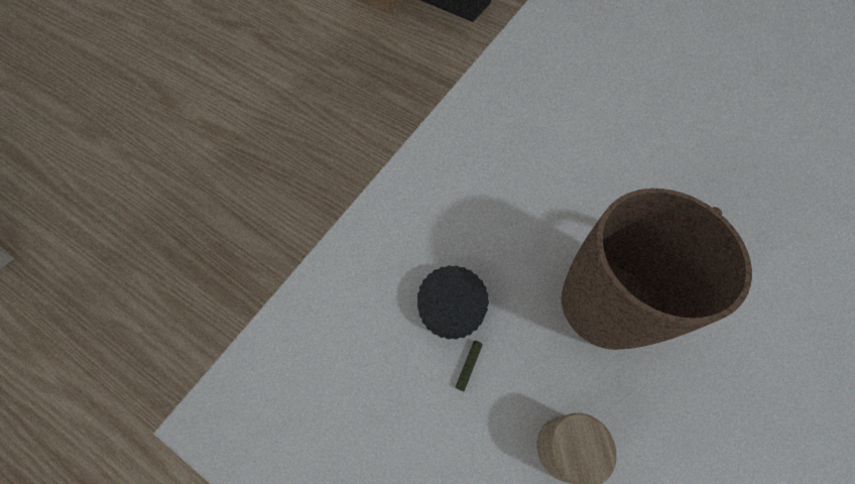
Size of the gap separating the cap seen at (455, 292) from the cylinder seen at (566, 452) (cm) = 8.6 centimeters
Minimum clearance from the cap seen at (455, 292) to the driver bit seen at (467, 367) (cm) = 0.6 centimeters
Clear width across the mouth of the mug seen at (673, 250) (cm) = 8.7 centimeters
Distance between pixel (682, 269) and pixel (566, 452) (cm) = 16.3 centimeters
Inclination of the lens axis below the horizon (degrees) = 63 degrees
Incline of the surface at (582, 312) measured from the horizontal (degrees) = 85 degrees
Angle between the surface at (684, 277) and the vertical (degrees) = 5 degrees
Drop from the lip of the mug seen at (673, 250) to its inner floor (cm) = 10.2 centimeters
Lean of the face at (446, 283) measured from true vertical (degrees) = 90 degrees
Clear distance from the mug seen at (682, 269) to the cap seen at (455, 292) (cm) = 6.2 centimeters
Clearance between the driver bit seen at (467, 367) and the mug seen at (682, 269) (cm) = 7.5 centimeters
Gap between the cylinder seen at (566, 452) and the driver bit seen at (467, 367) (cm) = 6.2 centimeters
